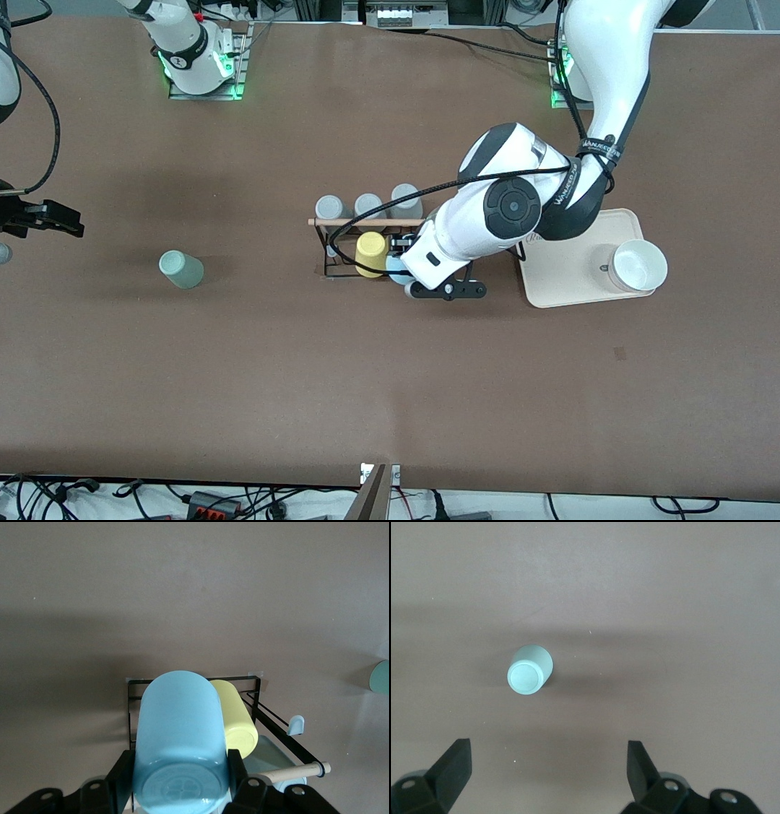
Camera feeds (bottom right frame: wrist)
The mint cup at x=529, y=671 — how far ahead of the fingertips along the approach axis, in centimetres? About 24.1 cm.
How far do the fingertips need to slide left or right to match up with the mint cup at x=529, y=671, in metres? 0.047 m to the left.
